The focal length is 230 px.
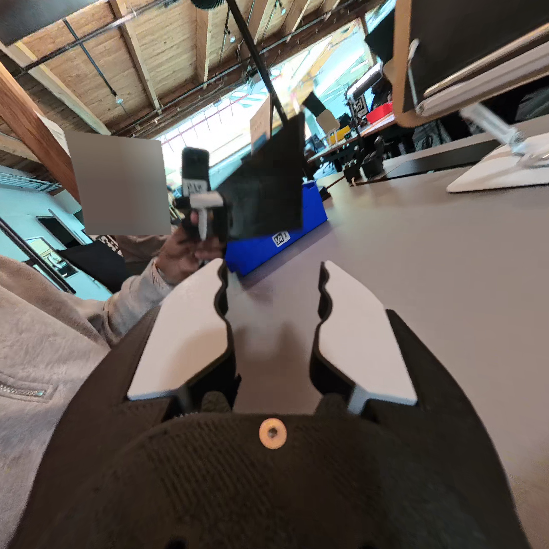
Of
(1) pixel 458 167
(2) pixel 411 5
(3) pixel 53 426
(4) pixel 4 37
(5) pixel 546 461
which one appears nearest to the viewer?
(5) pixel 546 461

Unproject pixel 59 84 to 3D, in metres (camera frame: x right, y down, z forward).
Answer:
(-2.880, -2.543, 3.083)

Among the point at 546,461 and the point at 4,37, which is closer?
the point at 546,461

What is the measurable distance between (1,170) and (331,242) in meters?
6.331

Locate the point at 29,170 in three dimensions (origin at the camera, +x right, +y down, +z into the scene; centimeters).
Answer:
(-497.0, -209.9, 466.4)

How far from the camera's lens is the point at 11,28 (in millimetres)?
1477

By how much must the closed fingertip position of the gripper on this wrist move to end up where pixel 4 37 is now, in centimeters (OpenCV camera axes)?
(-172.8, -151.3, 133.0)

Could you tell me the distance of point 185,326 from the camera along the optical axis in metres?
0.082

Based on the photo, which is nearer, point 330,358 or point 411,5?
point 330,358

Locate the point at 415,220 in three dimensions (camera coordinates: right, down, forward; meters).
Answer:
(0.226, -0.086, 0.369)

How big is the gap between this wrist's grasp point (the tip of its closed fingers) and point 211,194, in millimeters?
183

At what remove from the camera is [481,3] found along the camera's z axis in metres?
0.254

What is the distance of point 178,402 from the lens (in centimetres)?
6.2

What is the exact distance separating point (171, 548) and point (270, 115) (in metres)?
1.491

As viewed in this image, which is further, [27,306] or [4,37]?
[4,37]

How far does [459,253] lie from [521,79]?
0.189 meters

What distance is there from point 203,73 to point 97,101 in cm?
213.0

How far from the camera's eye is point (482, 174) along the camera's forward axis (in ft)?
1.213

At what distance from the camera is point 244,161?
0.670 feet

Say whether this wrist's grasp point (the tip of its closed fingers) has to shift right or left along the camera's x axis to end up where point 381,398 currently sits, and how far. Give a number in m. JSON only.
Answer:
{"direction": "right", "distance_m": 0.029}

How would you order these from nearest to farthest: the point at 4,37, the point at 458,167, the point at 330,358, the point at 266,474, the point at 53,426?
the point at 266,474, the point at 330,358, the point at 53,426, the point at 458,167, the point at 4,37

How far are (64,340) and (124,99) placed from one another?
6.136m

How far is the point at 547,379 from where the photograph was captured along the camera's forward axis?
0.139 m

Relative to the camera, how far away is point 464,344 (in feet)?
0.588

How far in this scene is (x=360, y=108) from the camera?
9.730ft

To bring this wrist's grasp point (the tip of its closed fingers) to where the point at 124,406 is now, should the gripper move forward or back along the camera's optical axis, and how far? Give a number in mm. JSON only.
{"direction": "back", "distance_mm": 87}

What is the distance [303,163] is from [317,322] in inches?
7.86
